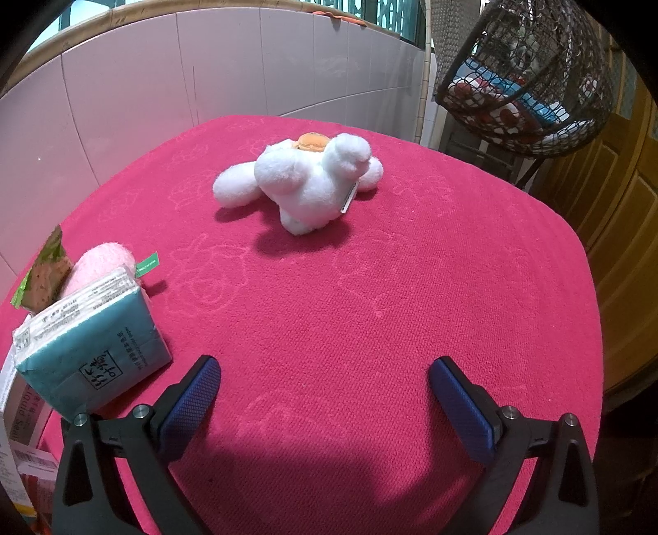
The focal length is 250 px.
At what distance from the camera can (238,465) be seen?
86 mm

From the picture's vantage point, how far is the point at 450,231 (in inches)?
6.81

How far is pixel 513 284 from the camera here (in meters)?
0.14

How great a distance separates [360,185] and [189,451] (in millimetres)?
204

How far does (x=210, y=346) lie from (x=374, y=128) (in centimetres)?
119.7

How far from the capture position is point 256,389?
0.354 ft

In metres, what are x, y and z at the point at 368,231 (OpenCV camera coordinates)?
(0.030, -0.037, 0.170)

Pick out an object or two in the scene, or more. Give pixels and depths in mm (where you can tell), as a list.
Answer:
- wire basket (527, 82)
- pink plush (103, 268)
- snack packet (45, 272)
- tiled wall (206, 82): 307 mm
- white plush toy (304, 181): 128 mm
- teal tissue pack (90, 350)

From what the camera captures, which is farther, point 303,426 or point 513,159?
point 513,159

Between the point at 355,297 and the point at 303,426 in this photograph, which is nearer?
the point at 303,426

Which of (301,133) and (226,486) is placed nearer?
(226,486)

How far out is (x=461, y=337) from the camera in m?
0.12

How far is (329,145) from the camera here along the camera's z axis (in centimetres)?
12.5

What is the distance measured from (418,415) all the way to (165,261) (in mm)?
183

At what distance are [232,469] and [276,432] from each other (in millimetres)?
29

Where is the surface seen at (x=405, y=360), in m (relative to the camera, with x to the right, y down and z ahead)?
(0.040, 0.037, 0.117)

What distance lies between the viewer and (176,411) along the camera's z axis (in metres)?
0.07

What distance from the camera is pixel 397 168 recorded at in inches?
8.95
